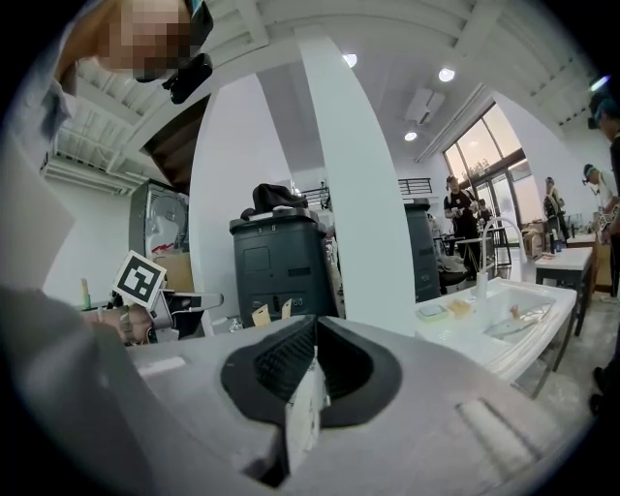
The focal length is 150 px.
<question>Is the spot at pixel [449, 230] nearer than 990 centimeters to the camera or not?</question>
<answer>yep</answer>
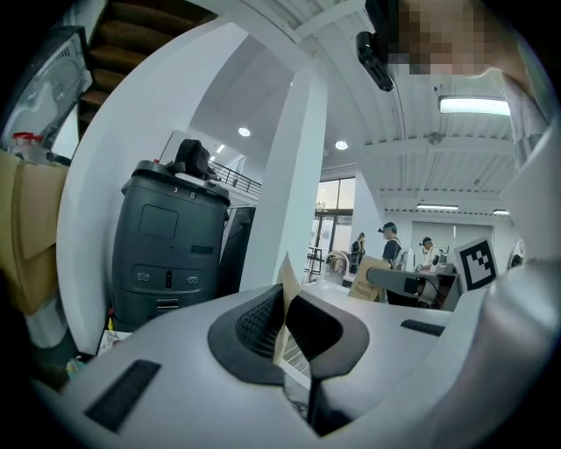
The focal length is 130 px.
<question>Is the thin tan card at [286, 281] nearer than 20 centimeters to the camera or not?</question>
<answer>yep</answer>
